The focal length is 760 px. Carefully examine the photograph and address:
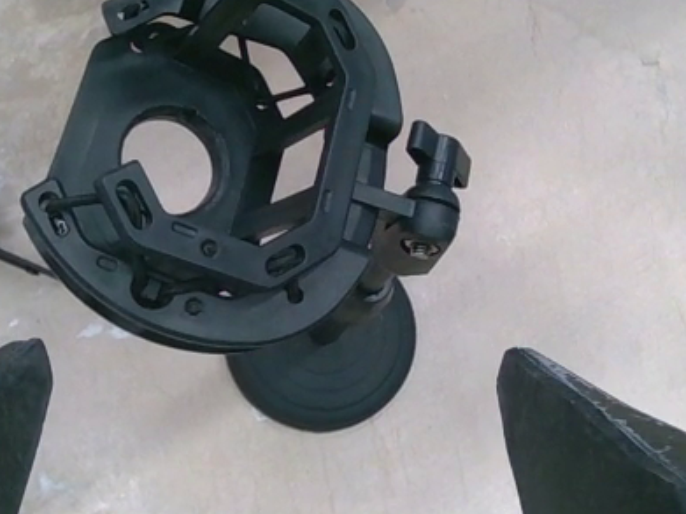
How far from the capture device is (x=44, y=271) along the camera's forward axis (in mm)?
407

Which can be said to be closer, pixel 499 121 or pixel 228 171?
pixel 228 171

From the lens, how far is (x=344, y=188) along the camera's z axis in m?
0.186

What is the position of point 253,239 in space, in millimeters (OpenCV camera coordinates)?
(-25, -5, 211)

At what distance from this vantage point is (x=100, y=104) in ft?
0.662

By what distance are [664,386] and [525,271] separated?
10.8 cm

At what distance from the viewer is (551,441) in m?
0.119

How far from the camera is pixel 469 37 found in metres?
0.500

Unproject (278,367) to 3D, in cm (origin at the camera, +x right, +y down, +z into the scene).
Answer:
(-3.7, 6.1, 42.3)

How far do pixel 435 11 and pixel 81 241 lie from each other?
1.258 feet

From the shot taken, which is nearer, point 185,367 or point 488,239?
point 185,367

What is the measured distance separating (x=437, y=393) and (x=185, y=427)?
14.5 centimetres

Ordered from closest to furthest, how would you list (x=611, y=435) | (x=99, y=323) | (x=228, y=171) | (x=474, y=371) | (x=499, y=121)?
(x=611, y=435), (x=228, y=171), (x=99, y=323), (x=474, y=371), (x=499, y=121)

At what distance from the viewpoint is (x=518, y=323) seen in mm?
462

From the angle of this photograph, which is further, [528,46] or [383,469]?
[528,46]

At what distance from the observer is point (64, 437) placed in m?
0.405

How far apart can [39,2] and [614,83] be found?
37.6cm

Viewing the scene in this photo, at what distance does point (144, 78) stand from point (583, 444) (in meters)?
0.158

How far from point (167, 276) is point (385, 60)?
0.085m

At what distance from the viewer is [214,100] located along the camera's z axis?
22.6 cm

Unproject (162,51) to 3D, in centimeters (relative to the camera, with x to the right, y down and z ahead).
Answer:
(-5.2, -5.9, 21.3)

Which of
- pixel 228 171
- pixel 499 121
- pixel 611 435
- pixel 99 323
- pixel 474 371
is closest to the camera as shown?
pixel 611 435

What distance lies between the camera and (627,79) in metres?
0.512
